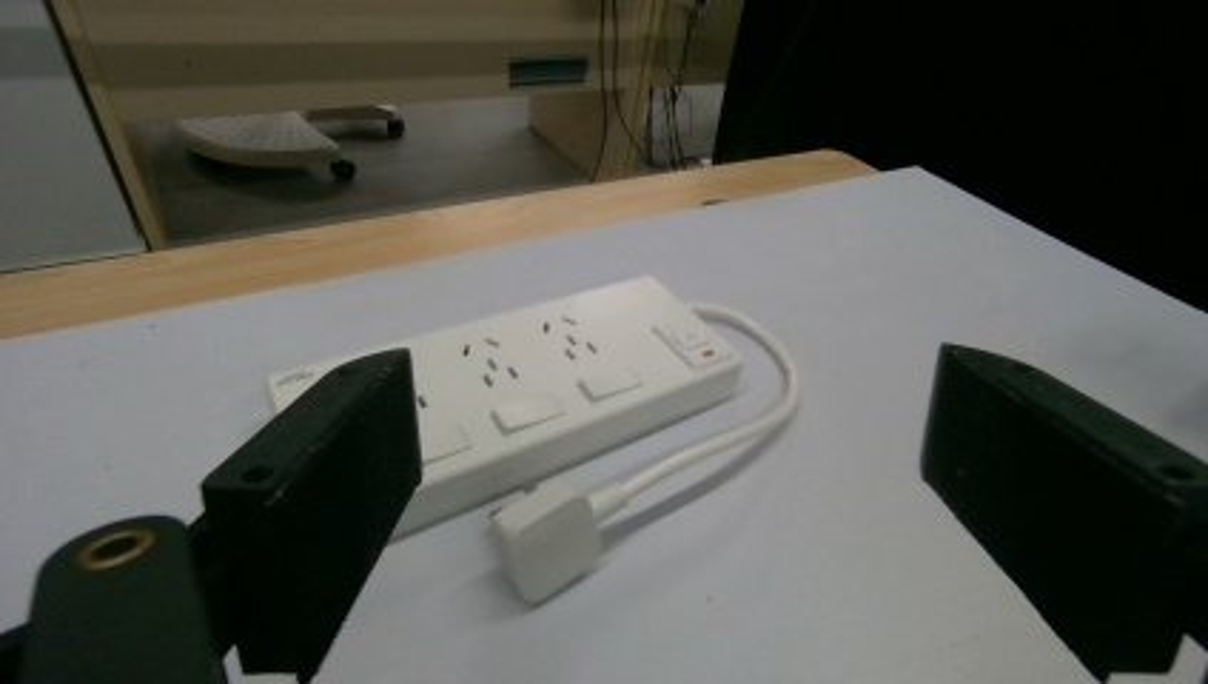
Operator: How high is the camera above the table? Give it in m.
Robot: 0.227 meters.
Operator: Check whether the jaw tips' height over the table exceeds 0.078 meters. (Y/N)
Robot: Y.
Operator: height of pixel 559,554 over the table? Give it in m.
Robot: 0.020 meters.
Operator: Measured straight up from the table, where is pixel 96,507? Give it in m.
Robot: 0.000 meters.
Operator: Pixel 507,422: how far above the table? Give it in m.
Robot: 0.028 meters.
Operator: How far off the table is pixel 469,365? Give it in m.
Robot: 0.026 meters.
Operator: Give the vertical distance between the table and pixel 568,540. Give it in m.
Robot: 0.023 meters.
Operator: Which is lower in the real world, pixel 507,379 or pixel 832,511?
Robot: Pixel 832,511.
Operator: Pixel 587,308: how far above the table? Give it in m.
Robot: 0.025 meters.
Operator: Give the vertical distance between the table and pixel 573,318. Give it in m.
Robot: 0.025 meters.
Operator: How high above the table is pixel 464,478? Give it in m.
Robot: 0.020 meters.
